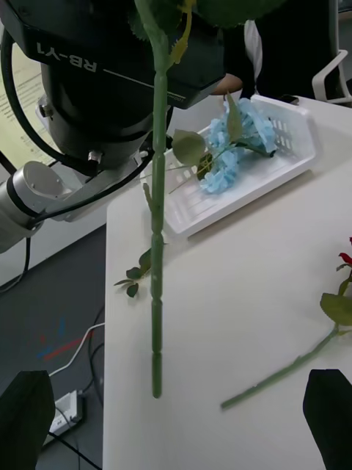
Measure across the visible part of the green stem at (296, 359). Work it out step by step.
Actual size ≈ 16.8 cm
Endpoints: (226, 409), (338, 331)
Size in pixels = √((338 − 226)² + (409 − 331)²) = 136 px
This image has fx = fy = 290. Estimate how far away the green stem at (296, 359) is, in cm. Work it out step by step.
Distance from the camera = focal length × actual size / size in pixels = 290 × 16.8 / 136 = 35.8 cm
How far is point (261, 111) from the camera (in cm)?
72.3
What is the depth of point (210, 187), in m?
0.694
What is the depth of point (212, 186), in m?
0.691
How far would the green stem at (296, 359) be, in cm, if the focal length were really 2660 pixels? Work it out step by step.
Distance from the camera = focal length × actual size / size in pixels = 2660 × 16.8 / 136 = 328.6 cm
